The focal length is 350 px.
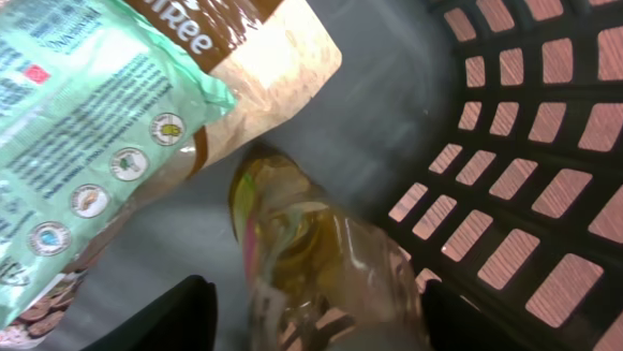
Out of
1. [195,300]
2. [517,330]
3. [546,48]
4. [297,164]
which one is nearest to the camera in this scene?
[195,300]

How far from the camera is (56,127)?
4.80 inches

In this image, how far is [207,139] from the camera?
0.525 ft

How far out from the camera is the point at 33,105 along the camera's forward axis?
11.9 centimetres

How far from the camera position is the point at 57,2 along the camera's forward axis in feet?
0.384

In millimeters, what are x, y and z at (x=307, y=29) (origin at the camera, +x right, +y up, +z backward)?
(-2, 69, -163)

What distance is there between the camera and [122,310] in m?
0.195

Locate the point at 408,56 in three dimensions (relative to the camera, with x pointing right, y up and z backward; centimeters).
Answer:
(5.8, 7.2, -20.8)

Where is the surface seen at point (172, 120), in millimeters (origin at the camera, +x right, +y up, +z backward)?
(-53, 21, -133)

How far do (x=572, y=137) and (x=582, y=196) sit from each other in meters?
0.029

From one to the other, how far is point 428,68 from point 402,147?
50 mm

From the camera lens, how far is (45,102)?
120 mm

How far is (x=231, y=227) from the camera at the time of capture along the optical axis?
7.92 inches

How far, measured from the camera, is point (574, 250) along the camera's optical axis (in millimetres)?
124

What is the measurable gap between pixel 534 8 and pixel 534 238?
9.9 cm

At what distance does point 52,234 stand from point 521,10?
21.3cm

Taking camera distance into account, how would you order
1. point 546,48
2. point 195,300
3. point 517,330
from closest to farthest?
point 195,300
point 517,330
point 546,48

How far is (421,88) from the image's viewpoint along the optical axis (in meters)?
0.214

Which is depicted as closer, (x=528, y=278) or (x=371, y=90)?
(x=528, y=278)

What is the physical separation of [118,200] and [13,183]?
0.033m

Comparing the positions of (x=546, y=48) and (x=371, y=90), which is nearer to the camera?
(x=546, y=48)

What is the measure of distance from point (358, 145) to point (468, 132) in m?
0.063

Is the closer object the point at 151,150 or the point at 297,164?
the point at 151,150
